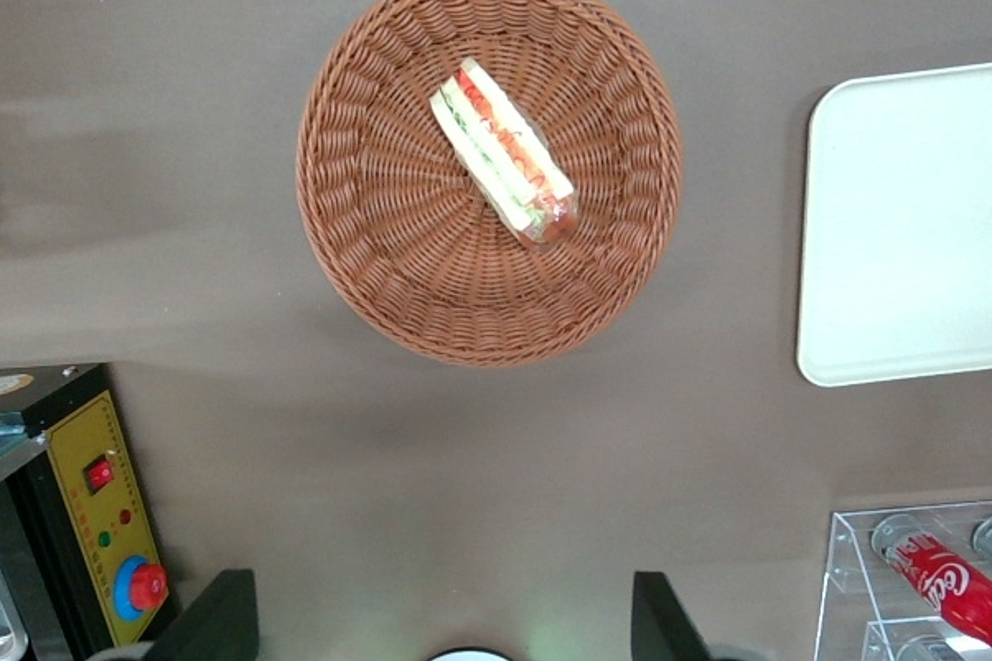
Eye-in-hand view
**Question:** How far off is the reddish-brown wicker basket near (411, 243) from the hand's fingertips?
a: 22.0 cm b: 41.7 cm
**Answer:** b

